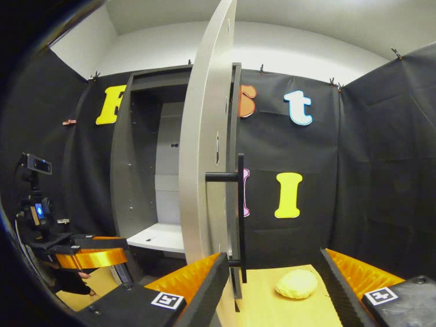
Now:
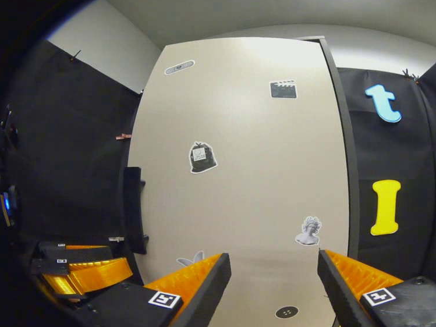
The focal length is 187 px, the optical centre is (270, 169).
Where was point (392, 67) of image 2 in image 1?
[321, 75]
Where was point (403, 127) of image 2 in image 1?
[312, 129]
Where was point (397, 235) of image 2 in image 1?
[299, 219]
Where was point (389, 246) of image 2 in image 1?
[292, 229]
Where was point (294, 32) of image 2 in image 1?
[241, 30]
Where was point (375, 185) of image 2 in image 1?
[278, 176]
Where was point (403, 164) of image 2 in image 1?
[306, 160]
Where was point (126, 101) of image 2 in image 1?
[75, 87]
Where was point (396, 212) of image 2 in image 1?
[297, 200]
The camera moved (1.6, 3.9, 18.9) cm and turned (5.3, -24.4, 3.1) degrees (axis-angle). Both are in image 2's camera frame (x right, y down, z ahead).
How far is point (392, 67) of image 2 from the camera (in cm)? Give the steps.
Match in image 1: (321, 75)
Lens distortion: too large to triangulate
Estimated depth ≈ 91.6 cm
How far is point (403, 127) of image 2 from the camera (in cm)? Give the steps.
Match in image 1: (312, 129)
Lens distortion: too large to triangulate
Estimated depth ≈ 80.3 cm
